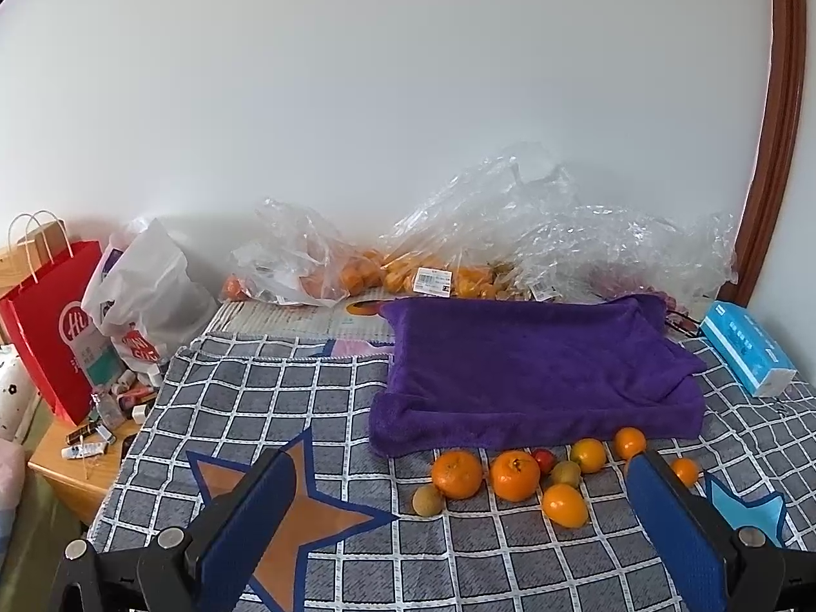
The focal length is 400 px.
(1) To pick up the fruit, how wide is it across? A rough figure will do. Write numbers in words.
Solution: forty-one millimetres
(2) distance the checked cloth @ (x=470, y=601) and the fruit @ (x=534, y=478)
A rough figure will do. Write numbers in words.
Solution: one hundred thirteen millimetres
(3) For my depth test, please say which of the purple towel and the checked cloth is the farther object.
Solution: the purple towel
